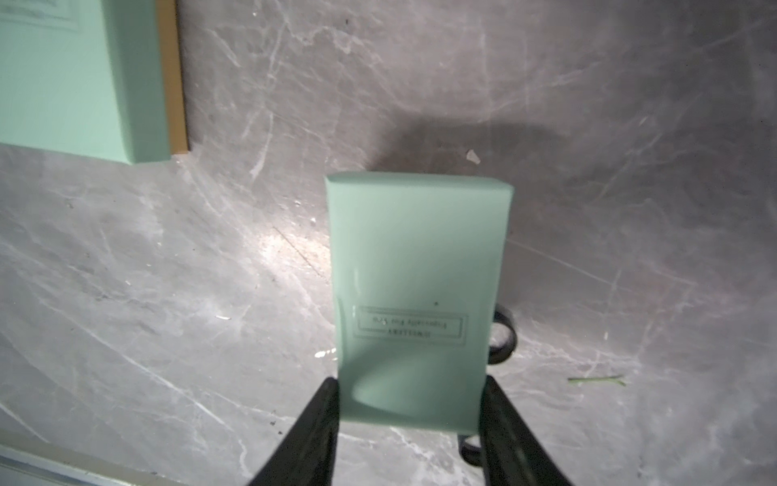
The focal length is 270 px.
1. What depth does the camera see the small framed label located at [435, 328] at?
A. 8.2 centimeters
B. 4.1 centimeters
A.
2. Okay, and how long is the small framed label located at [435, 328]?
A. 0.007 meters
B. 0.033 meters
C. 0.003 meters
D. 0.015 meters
B.
